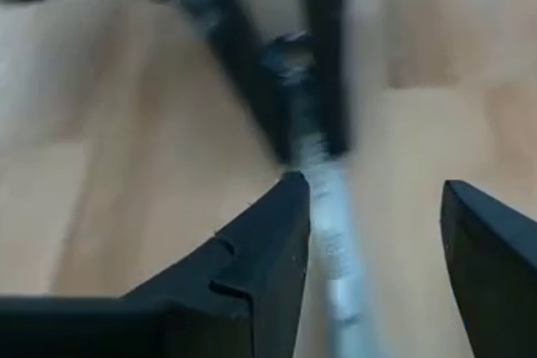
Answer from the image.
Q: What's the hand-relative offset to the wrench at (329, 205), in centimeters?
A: 1.0 cm left; 1.5 cm down; 2.6 cm forward
